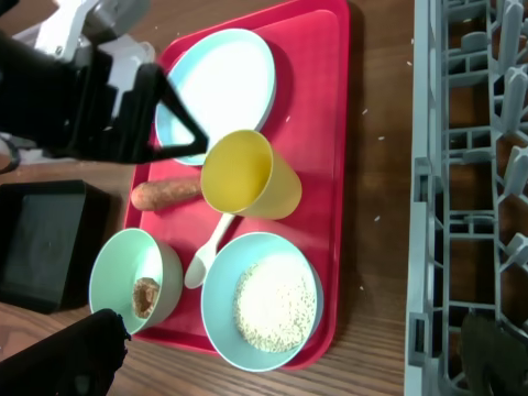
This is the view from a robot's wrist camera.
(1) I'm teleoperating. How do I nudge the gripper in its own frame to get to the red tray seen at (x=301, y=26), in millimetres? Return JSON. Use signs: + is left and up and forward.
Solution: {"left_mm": -12, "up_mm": 80, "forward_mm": 403}
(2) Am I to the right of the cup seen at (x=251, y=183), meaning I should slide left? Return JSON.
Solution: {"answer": true}
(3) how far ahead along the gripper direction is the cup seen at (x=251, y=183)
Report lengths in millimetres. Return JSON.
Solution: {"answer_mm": 260}
